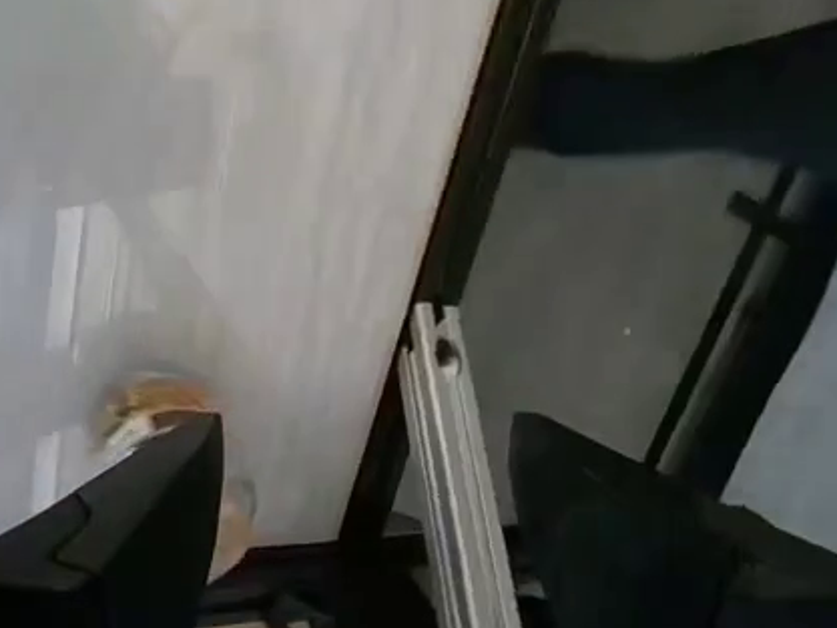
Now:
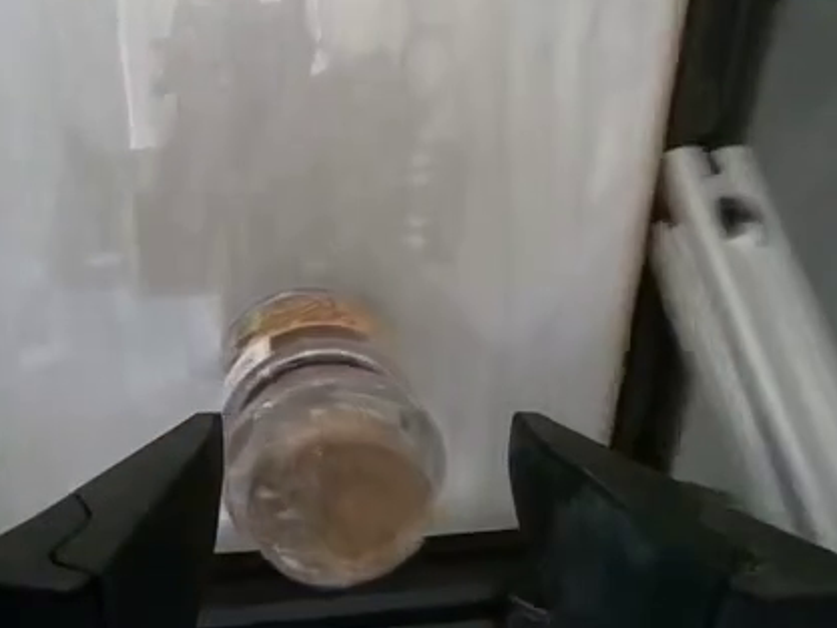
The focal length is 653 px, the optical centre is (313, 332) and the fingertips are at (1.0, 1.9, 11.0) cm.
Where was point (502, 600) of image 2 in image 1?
[272, 596]
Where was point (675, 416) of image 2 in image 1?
[394, 481]
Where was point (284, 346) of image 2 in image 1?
[161, 424]
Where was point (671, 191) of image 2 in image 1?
[412, 329]
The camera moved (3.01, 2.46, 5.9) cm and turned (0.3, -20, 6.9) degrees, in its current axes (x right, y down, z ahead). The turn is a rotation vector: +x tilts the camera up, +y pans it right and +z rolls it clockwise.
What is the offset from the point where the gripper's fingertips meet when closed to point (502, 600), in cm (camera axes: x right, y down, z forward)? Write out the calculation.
Match in image 1: (272, 596)
Lens distortion: small
Corrected for the turn = (272, 596) rotated by (-0.3, 20, -6.9) degrees = (540, 602)
Disparity in x = 540 - 502 = 38 px
Pixels from centre = 540 - 313 = 227 px
Depth = (focal length * move right - pixels from centre * move ahead) / disparity = (653 * 3.01 - 227 * 5.9) / 38 = (1965.53 - 1339.3) / 38 = 626.23 / 38 = 16.5 cm
Right of the camera = (x - centre x) * depth / focal length = (502 - 313) * 16.5 / 653 = 4.8 cm
Down from the camera = (y - centre y) * depth / focal length = (600 - 332) * 16.5 / 653 = 6.8 cm
From the fingertips = (right, down, depth) - fingertips = (4.8, 6.8, 16.5) - (1.0, 1.9, 11.0) = (3.8, 4.9, 5.5) cm
Would closing now pinch that exact spot? no
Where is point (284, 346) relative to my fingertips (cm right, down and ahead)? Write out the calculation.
Match in image 1: (161, 424)
Lens distortion: small
Corrected for the turn = (161, 424) rotated by (-0.3, 20, -6.9) degrees = (404, 430)
Disparity in x = 404 - 284 = 120 px
Pixels from centre = 404 - 313 = 91 px
Depth = (focal length * move right - pixels from centre * move ahead) / disparity = (653 * 3.01 - 91 * 5.9) / 120 = (1965.53 - 536.9) / 120 = 1428.63 / 120 = 11.9 cm
Right of the camera = (x - centre x) * depth / focal length = (284 - 313) * 11.9 / 653 = -0.5 cm
Down from the camera = (y - centre y) * depth / focal length = (346 - 332) * 11.9 / 653 = 0.3 cm
From the fingertips = (right, down, depth) - fingertips = (-0.5, 0.3, 11.9) - (1.0, 1.9, 11.0) = (-1.5, -1.6, 0.9) cm
Would closing now pinch that exact spot? maybe
